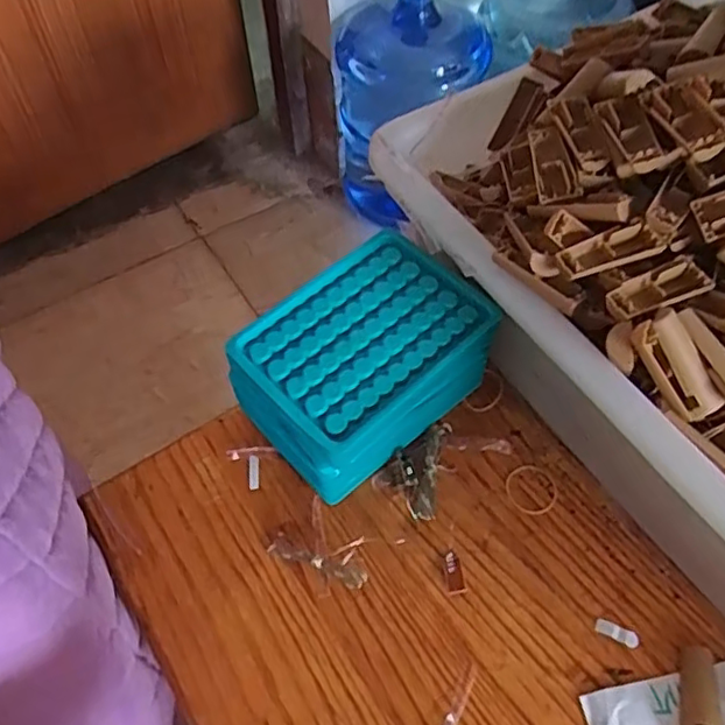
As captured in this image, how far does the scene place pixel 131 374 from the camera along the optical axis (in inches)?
44.08

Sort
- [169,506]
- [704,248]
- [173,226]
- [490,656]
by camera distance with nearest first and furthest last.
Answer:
[704,248]
[490,656]
[169,506]
[173,226]

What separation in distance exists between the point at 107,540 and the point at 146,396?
722 mm

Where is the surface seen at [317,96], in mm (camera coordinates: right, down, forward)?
(-78, -464, 1198)

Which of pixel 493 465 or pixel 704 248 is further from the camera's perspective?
pixel 493 465

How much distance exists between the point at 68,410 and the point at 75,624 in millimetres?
863

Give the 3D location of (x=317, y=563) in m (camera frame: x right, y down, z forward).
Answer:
(-0.025, 0.111, 0.381)

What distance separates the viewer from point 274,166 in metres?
1.304

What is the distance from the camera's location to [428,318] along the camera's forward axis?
392 mm

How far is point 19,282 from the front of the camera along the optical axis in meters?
1.172

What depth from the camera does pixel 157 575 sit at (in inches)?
15.23

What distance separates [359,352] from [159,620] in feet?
0.596

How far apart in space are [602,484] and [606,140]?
196 millimetres

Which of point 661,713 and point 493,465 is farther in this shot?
point 493,465

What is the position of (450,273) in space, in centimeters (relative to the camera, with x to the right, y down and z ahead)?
(5.2, -5.2, 40.4)

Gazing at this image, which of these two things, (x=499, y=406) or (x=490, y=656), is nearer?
(x=490, y=656)

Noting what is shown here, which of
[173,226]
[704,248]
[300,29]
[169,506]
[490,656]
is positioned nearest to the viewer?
[704,248]

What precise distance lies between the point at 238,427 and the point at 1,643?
206 millimetres

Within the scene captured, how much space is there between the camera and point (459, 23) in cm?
95.9

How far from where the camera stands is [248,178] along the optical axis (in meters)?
1.275

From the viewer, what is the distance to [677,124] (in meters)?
0.326

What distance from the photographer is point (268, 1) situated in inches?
41.49

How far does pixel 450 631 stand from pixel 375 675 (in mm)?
46
